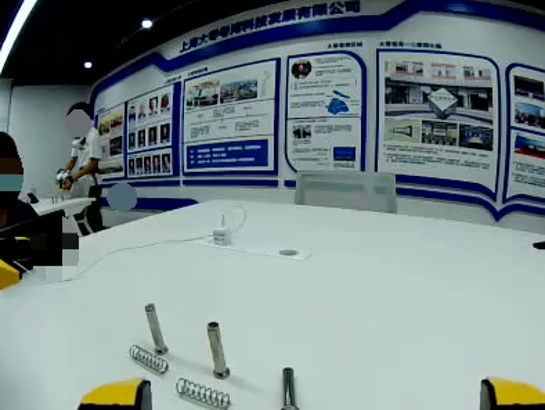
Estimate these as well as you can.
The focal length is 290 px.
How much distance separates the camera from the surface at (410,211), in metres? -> 2.061 metres
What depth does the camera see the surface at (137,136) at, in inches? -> 136.0 inches
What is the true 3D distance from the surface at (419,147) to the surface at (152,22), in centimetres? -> 350.7 centimetres
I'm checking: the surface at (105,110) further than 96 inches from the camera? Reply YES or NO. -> YES
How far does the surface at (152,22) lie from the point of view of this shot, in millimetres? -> 3038 millimetres
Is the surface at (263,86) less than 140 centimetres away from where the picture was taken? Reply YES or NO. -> NO
